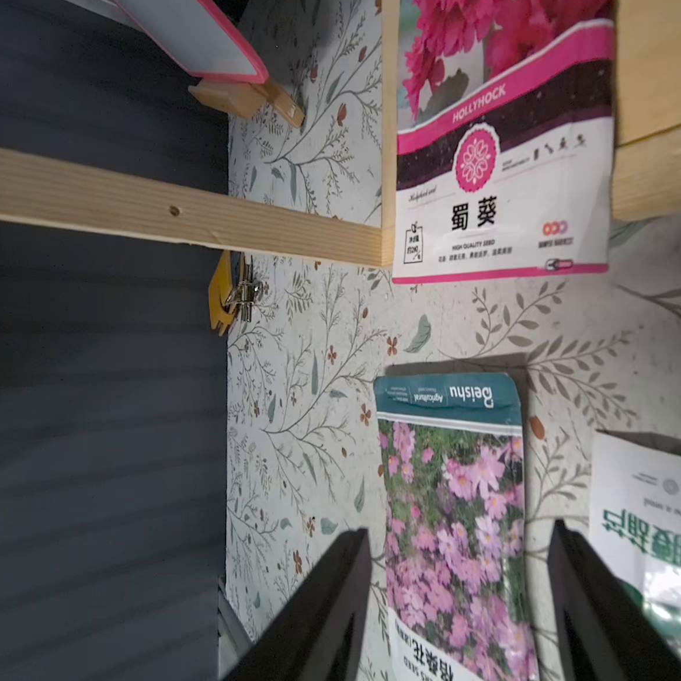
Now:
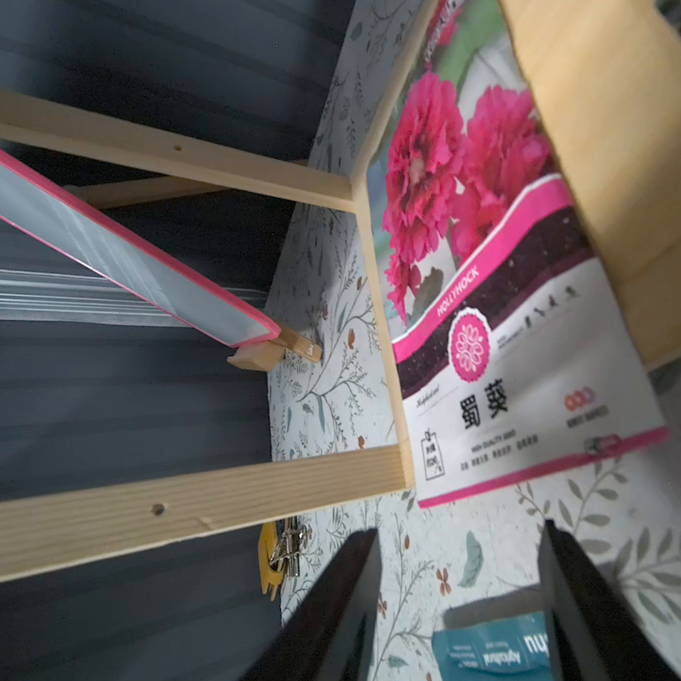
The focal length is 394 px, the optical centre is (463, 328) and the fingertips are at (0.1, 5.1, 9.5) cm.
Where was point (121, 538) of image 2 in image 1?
[143, 223]
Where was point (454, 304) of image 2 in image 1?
[472, 115]
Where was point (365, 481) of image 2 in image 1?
[349, 249]
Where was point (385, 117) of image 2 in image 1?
out of view
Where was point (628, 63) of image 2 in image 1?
out of view
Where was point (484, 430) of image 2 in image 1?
[468, 234]
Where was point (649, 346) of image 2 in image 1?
[619, 205]
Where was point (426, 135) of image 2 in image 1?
out of view
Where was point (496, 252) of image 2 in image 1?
[528, 78]
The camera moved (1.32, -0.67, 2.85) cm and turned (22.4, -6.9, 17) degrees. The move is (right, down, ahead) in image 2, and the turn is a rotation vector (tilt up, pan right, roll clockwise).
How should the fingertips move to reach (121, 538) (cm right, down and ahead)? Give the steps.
In image 1: (143, 223)
Lens distortion: small
Corrected for the turn = (143, 223) rotated by (-22.4, 6.9, -17) degrees = (217, 465)
Disparity in x = 217 - 121 = 96 px
Pixels from centre = 217 - 463 = -246 px
Depth = (focal length * move right - pixels from centre * move ahead) / disparity = (394 * 1.32 - (-246) * 2.85) / 96 = (520.08 - (-701.1)) / 96 = 1221.18 / 96 = 12.7 cm
Right of the camera: about -11.0 cm
Down from the camera: about 6.3 cm
Offset = (right, down, depth) - fingertips = (-11.0, 6.3, 12.7) - (0.1, 5.1, 9.5) = (-11.1, 1.2, 3.2) cm
Between the fingers? no
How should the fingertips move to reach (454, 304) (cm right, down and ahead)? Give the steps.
In image 1: (472, 115)
Lens distortion: small, but non-square pixels can throw off triangulation
Depth by eye: about 15.5 cm
Right of the camera = (x - centre x) * depth / focal length = (454 - 463) * 15.5 / 394 = -0.4 cm
Down from the camera = (y - centre y) * depth / focal length = (304 - 328) * 15.5 / 394 = -0.9 cm
Offset = (right, down, depth) - fingertips = (-0.4, -0.9, 15.5) - (0.1, 5.1, 9.5) = (-0.5, -6.0, 6.0) cm
Between the fingers? no
